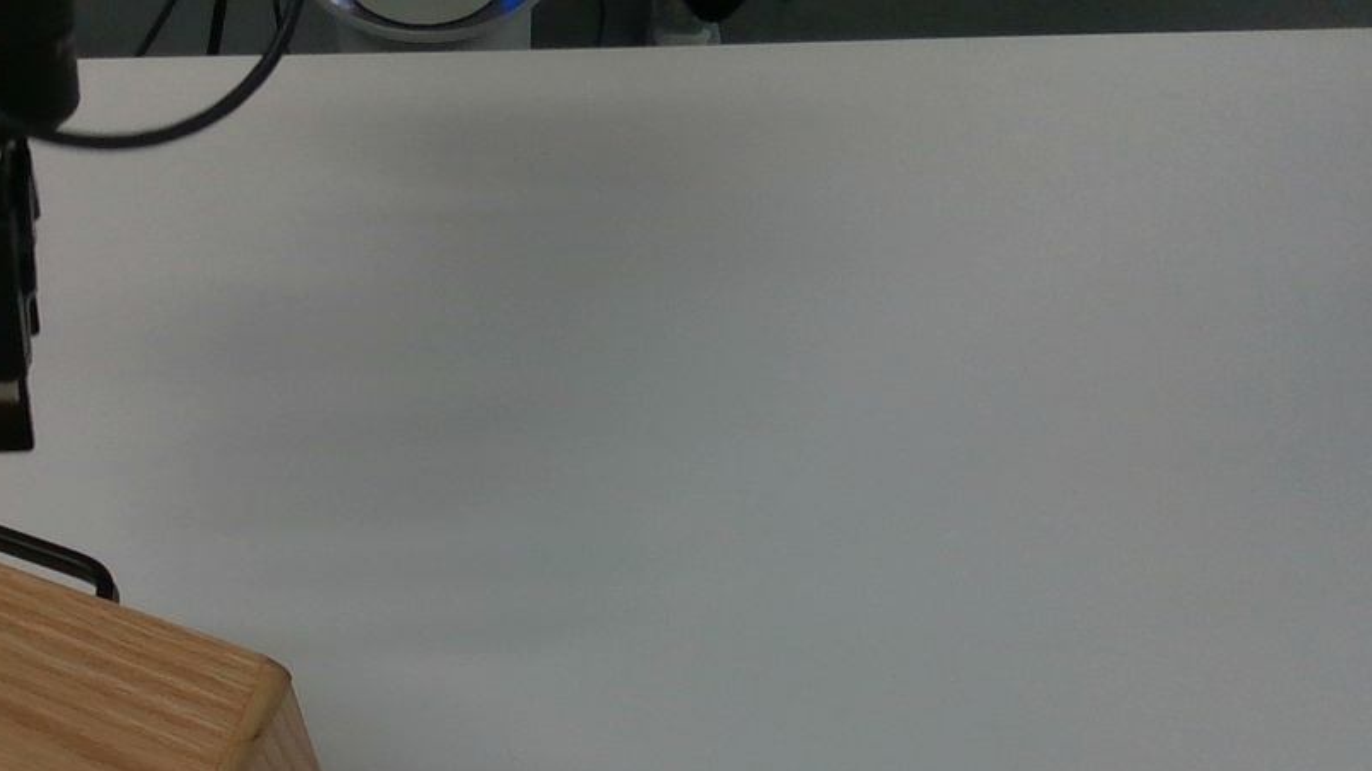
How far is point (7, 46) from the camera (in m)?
0.503
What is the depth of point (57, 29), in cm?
51.8
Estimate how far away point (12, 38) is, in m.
0.502
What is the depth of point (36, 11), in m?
0.506
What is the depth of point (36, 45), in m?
0.511
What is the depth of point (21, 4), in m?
0.501
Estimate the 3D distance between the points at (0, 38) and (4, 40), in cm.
0.1
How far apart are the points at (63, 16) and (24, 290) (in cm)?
9.5
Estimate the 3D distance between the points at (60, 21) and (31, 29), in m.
0.015
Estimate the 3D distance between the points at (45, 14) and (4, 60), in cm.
2.1
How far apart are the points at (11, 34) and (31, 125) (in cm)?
3.2
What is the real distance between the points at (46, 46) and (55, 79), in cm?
1.1
